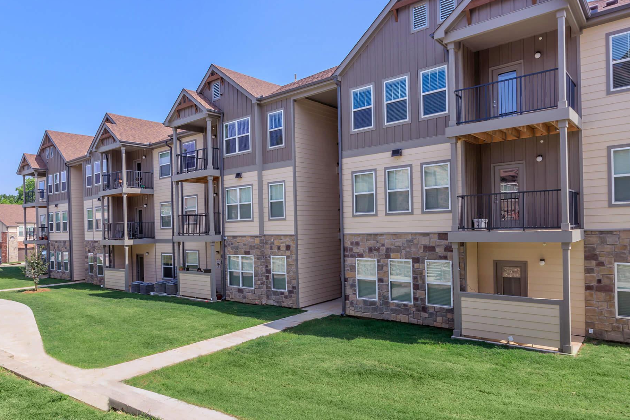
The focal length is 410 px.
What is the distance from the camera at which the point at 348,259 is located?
14.8 meters

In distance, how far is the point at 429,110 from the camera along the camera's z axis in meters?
13.1

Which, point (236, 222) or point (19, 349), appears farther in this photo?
point (236, 222)

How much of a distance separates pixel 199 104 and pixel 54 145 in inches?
705

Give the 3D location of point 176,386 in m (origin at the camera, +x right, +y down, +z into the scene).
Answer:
(-2.86, 3.63, 8.10)

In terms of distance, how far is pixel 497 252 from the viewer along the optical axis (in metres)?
12.7

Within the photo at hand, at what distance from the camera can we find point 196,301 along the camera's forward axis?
18.5 m

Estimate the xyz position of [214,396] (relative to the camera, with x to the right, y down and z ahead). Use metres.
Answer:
(-1.94, 3.57, 7.64)

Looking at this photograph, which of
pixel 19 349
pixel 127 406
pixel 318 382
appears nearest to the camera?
pixel 127 406

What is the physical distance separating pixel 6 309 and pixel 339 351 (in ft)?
51.0

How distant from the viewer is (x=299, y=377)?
8.71m

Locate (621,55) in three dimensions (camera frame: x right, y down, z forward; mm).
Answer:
(7623, -3865, 10918)

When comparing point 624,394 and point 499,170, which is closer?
point 624,394

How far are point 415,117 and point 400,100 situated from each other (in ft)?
2.68

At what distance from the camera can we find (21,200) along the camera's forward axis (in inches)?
2924

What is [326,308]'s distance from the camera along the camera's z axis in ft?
53.1

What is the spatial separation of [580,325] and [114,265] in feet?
80.2

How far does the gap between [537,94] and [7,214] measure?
201ft

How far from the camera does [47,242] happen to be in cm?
3009

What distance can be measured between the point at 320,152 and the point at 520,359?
36.6ft

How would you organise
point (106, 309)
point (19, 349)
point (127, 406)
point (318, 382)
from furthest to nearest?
point (106, 309)
point (19, 349)
point (318, 382)
point (127, 406)

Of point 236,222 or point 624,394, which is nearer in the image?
point 624,394

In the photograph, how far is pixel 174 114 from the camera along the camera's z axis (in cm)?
1961
